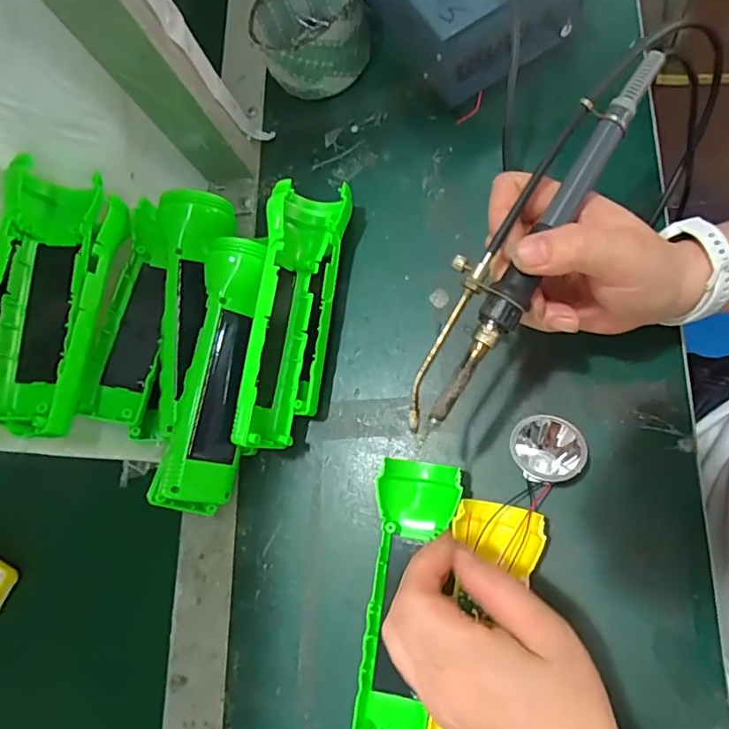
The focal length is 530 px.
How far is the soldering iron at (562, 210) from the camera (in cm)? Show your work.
Edges: (665, 53), (410, 409)
True size parallel to the image plane ≈ 21.1 cm
Size in pixels = sqrt((665 - 410)^2 + (409 - 53)^2) = 438 px
Depth = focal length * true size / size in pixels = 530 * 21.1 / 438 = 25.5 cm
